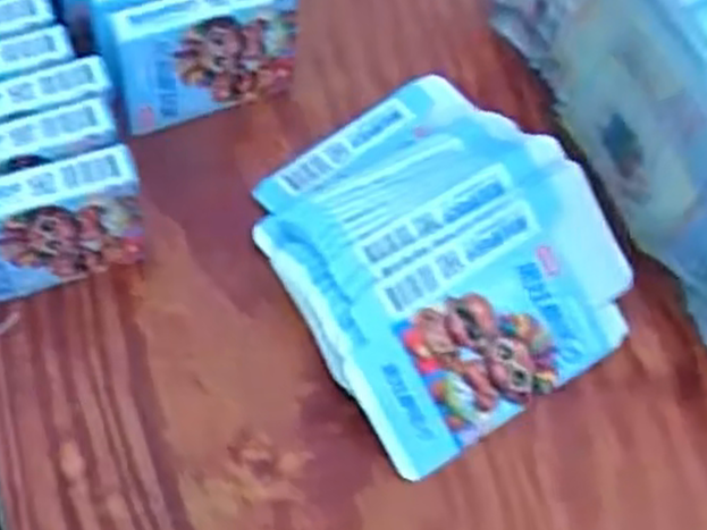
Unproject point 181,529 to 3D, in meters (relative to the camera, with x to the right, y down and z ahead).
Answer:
(-0.075, 0.114, 0.368)

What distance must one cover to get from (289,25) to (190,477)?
0.225 meters

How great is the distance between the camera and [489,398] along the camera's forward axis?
409mm

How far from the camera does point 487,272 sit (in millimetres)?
414

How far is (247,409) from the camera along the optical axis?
39.6 centimetres

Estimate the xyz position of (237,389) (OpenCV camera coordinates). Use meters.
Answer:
(-0.054, 0.057, 0.400)

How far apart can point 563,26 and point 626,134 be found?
64 millimetres

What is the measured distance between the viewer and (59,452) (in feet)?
1.229

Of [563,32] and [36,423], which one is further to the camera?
[563,32]

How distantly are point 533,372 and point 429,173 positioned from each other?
0.109 meters

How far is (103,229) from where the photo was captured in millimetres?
395

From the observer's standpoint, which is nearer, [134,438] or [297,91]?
[134,438]

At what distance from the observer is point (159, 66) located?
1.441 ft

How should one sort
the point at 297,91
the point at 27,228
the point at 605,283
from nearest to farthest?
the point at 27,228 → the point at 605,283 → the point at 297,91

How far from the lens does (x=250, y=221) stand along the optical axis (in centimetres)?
44.9

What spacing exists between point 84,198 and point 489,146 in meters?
0.201

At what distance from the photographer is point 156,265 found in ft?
1.424

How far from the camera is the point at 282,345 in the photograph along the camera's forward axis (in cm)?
41.5

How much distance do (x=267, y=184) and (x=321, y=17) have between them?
106 mm

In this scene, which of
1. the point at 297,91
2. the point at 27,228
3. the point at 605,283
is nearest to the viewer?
the point at 27,228

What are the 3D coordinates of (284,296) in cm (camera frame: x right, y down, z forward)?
(-3.5, 1.6, 42.7)

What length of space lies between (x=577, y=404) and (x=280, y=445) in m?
0.137

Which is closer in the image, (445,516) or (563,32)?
(445,516)
